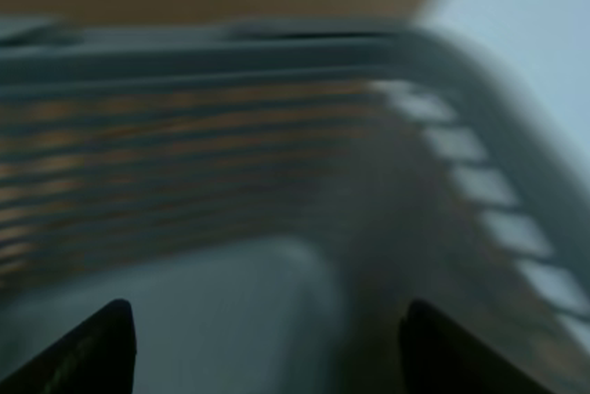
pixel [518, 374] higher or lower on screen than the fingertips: Lower
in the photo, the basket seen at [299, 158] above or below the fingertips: Above
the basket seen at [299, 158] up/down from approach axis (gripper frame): Down by 9 cm
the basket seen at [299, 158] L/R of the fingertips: Right
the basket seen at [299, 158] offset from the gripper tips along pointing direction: 27 cm
